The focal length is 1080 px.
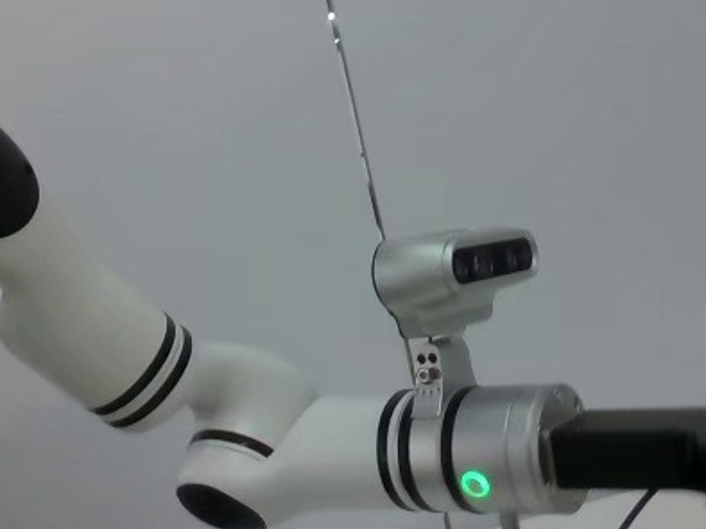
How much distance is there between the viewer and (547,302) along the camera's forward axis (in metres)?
0.87

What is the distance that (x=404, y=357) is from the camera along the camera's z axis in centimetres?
86.5

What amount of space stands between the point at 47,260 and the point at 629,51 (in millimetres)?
541

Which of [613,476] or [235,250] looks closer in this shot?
[613,476]

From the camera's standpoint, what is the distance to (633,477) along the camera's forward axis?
49.0cm

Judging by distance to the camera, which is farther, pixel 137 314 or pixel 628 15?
pixel 628 15

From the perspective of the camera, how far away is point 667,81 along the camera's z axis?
874 millimetres

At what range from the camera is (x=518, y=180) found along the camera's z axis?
86.5 centimetres

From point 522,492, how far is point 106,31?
0.50m

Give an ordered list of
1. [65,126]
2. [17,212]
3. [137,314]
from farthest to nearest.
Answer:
[65,126], [137,314], [17,212]

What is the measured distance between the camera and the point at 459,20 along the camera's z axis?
856 mm

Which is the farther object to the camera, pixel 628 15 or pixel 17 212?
pixel 628 15

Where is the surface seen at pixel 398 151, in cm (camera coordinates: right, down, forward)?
(3.6, -9.0, 85.5)

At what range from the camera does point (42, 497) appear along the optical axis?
0.84 meters

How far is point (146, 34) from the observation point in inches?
32.83

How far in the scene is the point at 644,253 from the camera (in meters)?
0.88

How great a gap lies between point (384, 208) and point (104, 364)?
0.36 meters

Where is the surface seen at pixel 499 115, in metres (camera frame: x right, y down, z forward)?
(0.117, -0.119, 0.862)

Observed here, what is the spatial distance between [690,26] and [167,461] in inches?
21.40

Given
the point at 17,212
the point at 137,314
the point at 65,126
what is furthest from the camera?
the point at 65,126

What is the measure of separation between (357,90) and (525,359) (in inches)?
10.00

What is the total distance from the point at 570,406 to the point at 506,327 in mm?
345

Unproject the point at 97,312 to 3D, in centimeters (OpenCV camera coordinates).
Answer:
(-12.4, 2.3, 53.6)
